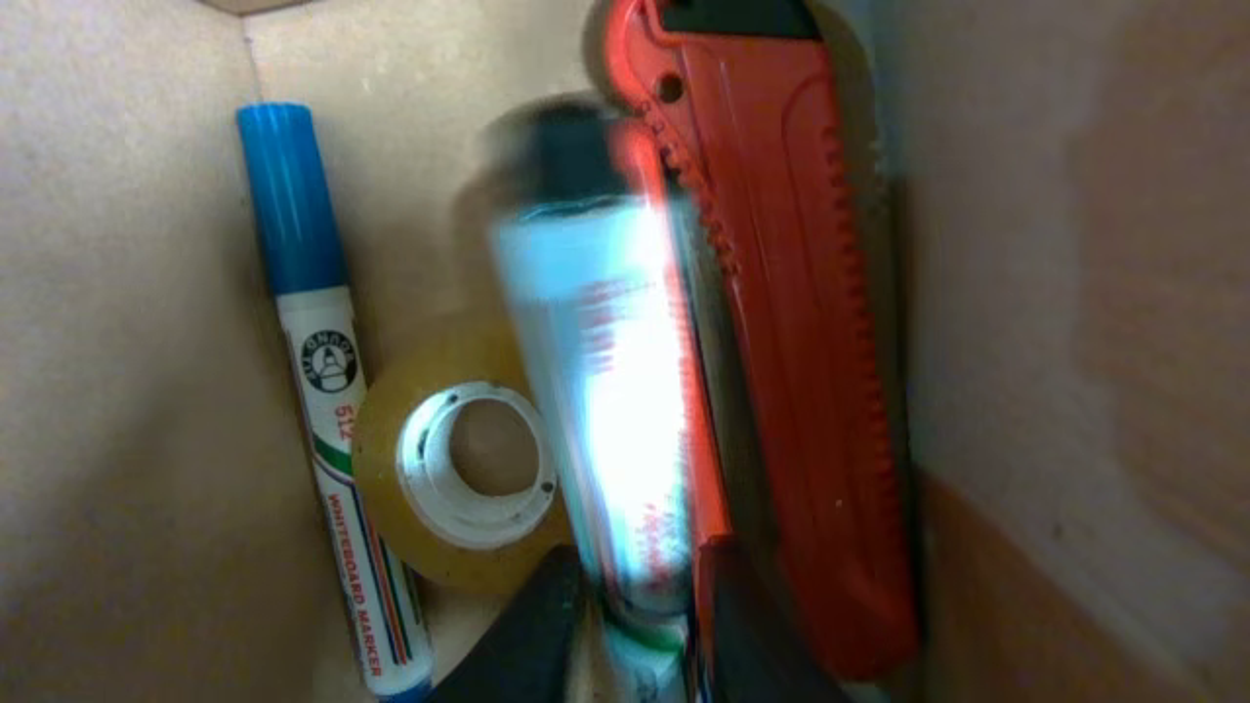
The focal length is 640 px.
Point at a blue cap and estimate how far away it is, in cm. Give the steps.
Location: (301, 247)
Endpoints: (270, 103), (310, 290)
Size in pixels = sqrt((310 - 270)^2 + (290 - 103)^2) = 191 px
Actual size: about 3.9 cm
Distance = focal length * actual size / size in pixels = 640 * 3.9 / 191 = 13.1 cm
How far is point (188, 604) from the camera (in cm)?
11.6
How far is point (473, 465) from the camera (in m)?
0.140
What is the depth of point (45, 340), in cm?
9.6
